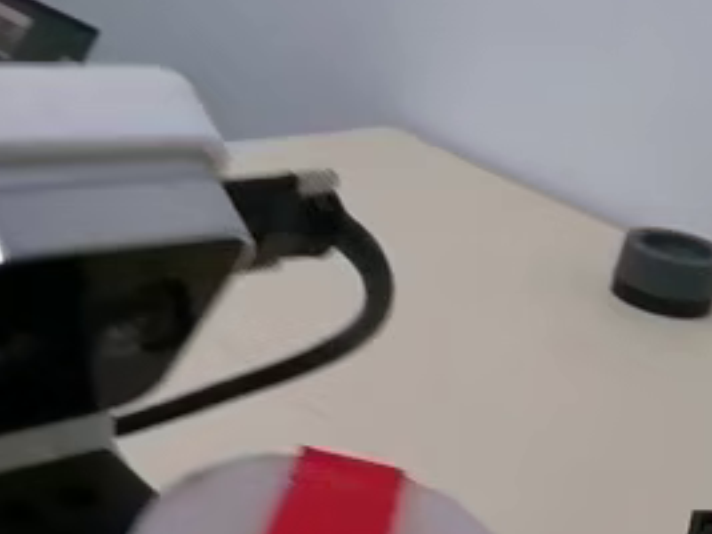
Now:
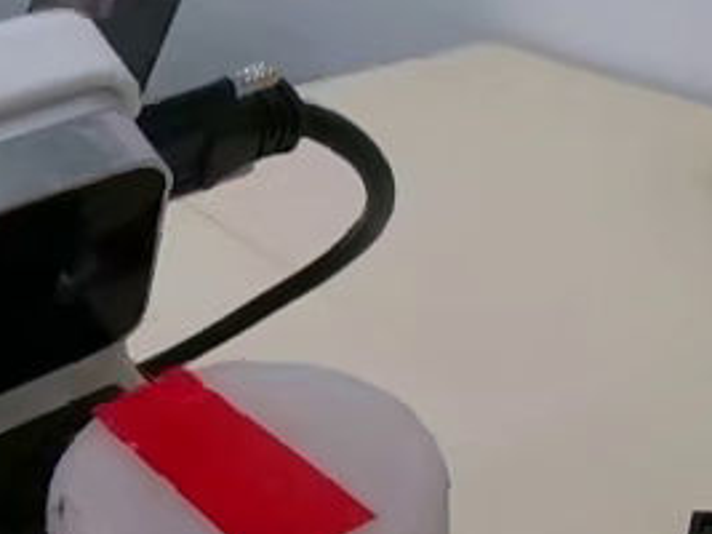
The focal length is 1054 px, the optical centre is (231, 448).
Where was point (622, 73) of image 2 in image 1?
[513, 175]
